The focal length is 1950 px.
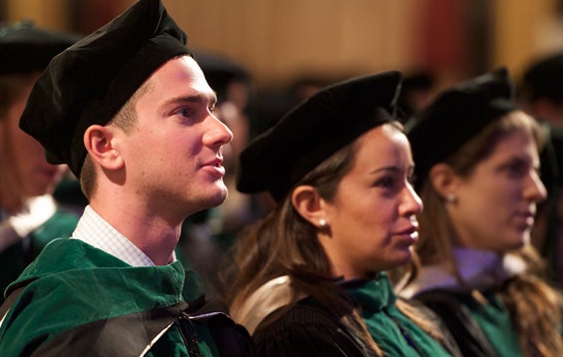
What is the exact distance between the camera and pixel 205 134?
4.19 metres

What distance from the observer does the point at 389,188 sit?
5.29 meters

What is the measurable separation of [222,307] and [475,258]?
2.14 meters

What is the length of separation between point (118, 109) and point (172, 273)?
0.38 m

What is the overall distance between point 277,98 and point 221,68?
629cm

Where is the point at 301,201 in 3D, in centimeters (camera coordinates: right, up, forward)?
(5, -6, 537)

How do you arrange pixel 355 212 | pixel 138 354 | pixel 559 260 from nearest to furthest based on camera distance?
pixel 138 354 → pixel 355 212 → pixel 559 260

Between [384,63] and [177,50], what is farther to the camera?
[384,63]

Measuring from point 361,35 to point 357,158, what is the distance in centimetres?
1332

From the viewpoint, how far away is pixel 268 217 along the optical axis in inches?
219

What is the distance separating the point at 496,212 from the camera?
6.42 metres

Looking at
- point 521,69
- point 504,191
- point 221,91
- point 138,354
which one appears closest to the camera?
point 138,354

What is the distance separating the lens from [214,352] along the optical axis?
13.9 ft

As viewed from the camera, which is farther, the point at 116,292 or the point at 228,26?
the point at 228,26

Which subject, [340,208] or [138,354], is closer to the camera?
[138,354]

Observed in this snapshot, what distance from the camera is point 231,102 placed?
9.97 meters

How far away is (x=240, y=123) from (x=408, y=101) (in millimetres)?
1449

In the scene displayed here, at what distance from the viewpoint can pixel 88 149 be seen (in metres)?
4.16

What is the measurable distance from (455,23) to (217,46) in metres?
2.25

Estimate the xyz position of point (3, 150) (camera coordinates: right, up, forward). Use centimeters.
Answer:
(-86, 9, 603)

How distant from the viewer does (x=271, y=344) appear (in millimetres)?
4826

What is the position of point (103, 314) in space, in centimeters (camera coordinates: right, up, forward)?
(-35, -26, 380)

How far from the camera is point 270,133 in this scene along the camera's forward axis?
17.3 ft
